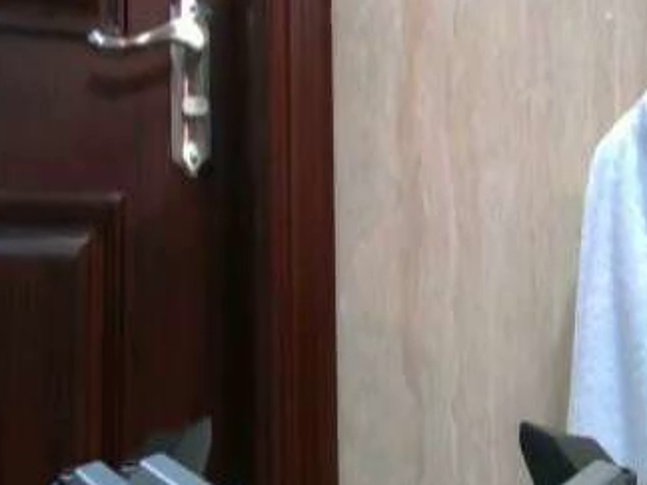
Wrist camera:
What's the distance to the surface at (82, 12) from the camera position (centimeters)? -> 65.1
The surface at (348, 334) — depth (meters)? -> 0.621
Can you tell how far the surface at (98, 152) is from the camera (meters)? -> 0.647
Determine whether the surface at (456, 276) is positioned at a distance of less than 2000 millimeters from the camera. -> yes
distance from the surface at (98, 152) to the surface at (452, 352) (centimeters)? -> 37.8
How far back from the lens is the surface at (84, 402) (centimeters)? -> 63.1
